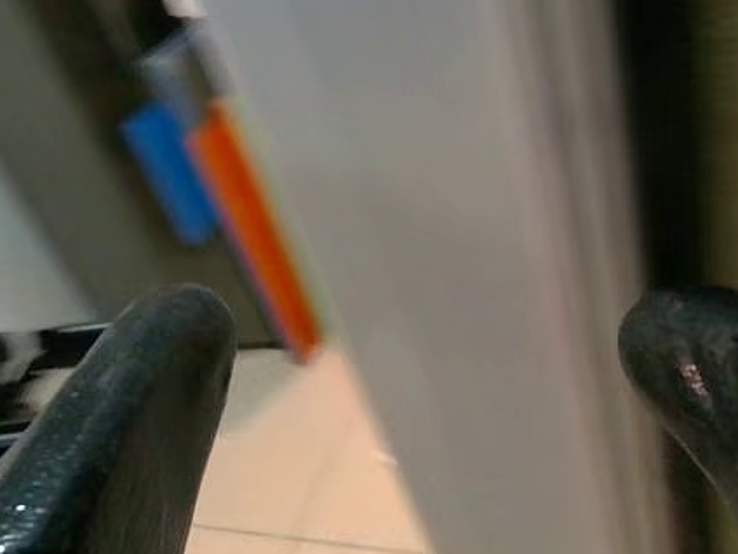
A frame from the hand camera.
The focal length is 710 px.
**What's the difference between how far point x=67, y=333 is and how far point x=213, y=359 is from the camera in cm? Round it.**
~29 cm

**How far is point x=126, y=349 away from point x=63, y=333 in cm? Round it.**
~34 cm

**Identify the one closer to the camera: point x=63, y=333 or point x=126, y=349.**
Point x=126, y=349

